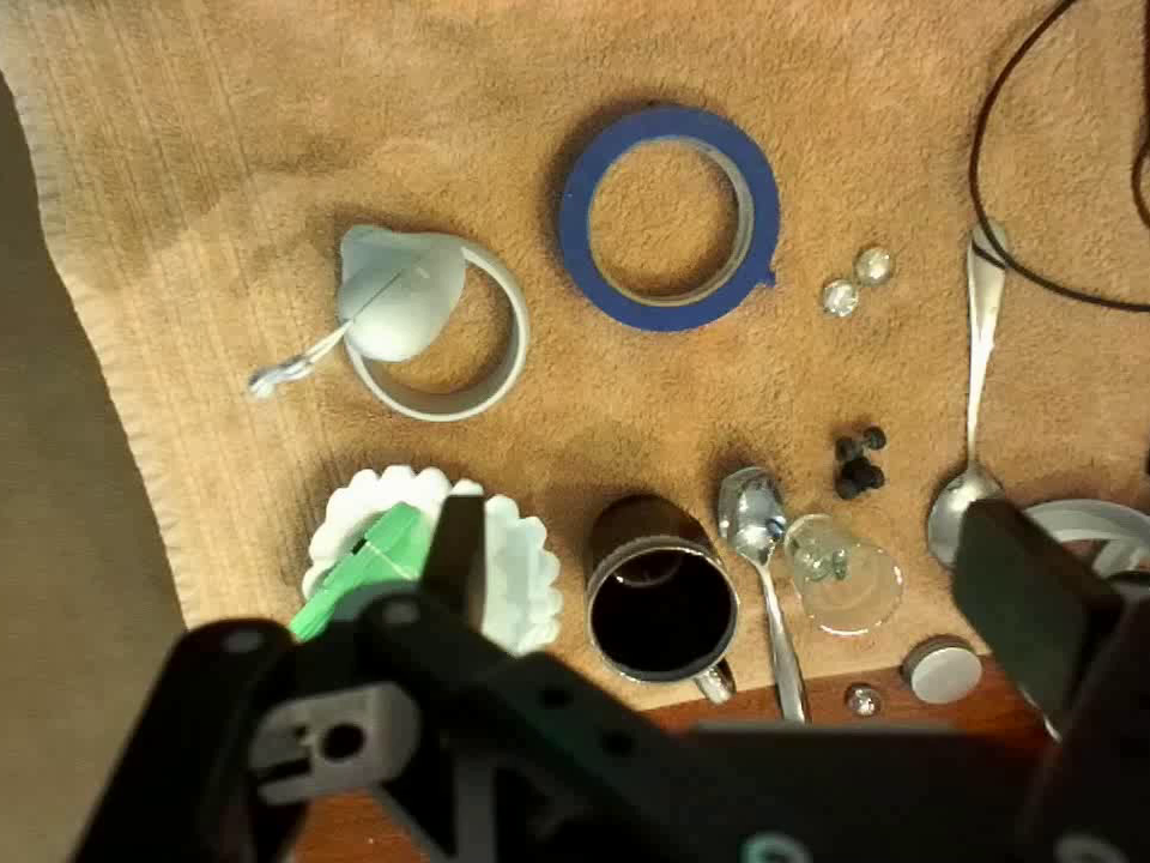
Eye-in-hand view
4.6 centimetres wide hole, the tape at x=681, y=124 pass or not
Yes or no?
no
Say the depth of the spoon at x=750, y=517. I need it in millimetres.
Around 469 millimetres.
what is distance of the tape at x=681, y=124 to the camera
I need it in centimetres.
Close to 41.1 centimetres.
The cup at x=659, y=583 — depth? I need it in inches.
19.5 inches or so.
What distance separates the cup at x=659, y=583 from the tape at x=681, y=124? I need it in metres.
Just about 0.244 metres.
